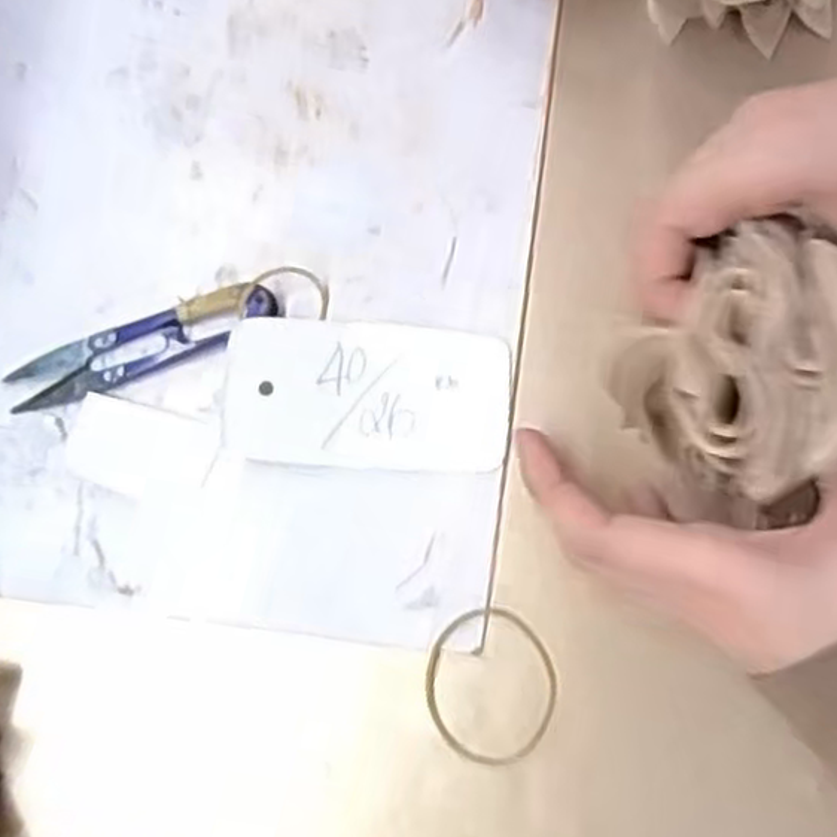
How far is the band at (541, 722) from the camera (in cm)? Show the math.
Edge pixels: (490, 602), (490, 769)
Real size ≈ 5.9 cm
Size in pixels = 769 - 602 = 167 px
Focal length ≈ 1070 px
Depth = focal length · real size / size in pixels = 1070 · 5.9 / 167 = 37.8 cm
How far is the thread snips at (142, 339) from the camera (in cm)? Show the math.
Edge pixels: (17, 403), (281, 306)
Real size ≈ 10.6 cm
Size in pixels = √((281 - 17)² + (403 - 306)²) = 281 px
Depth = focal length · real size / size in pixels = 1070 · 10.6 / 281 = 40.4 cm
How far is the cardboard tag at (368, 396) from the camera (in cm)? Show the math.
Edge pixels: (224, 390), (511, 404)
Real size ≈ 10.6 cm
Size in pixels = √((511 - 224)² + (404 - 390)²) = 287 px
Depth = focal length · real size / size in pixels = 1070 · 10.6 / 287 = 39.5 cm
